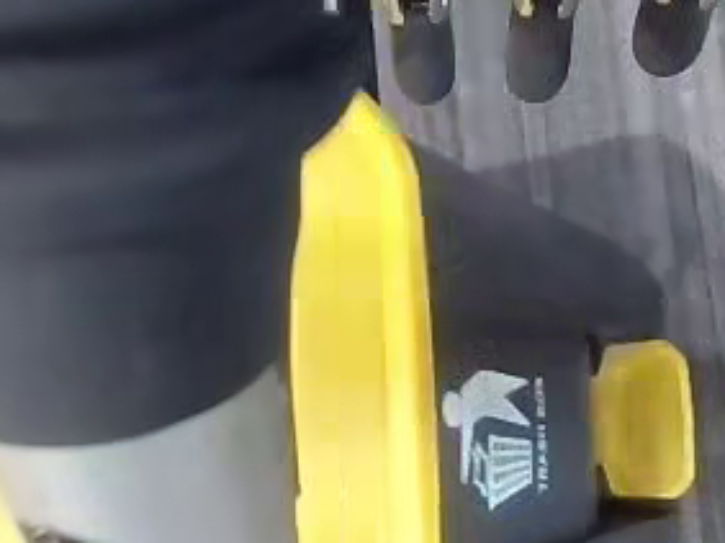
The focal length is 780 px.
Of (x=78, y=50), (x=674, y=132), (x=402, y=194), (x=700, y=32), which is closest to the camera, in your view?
(x=78, y=50)

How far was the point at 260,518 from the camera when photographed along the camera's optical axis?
79 millimetres

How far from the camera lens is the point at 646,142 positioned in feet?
2.204

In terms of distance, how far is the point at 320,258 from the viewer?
1.102 ft

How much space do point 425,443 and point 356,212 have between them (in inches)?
3.95

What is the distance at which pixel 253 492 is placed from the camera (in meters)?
0.077

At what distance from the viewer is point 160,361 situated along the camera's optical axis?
64 mm

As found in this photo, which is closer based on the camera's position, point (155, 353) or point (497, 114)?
point (155, 353)

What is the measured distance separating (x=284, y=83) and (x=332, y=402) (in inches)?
10.65

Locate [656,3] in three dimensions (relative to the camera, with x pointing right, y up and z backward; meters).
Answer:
(0.056, 0.051, -0.145)

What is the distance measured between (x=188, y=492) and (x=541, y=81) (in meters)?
0.120

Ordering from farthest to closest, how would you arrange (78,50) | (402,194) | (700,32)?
1. (402,194)
2. (700,32)
3. (78,50)

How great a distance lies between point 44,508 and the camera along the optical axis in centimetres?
7.3

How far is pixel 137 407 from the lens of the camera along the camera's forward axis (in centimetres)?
6.6

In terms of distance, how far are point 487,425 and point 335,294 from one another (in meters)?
0.113

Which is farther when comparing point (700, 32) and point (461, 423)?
point (461, 423)

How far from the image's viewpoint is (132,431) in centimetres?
6.7

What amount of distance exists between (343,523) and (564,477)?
0.691ft

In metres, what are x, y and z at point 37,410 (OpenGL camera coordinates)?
(-0.026, -0.011, -0.065)

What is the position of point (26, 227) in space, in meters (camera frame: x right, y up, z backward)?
(-0.022, 0.003, -0.054)

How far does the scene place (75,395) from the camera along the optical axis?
0.064 m

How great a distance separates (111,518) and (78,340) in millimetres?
21

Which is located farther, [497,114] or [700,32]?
[497,114]
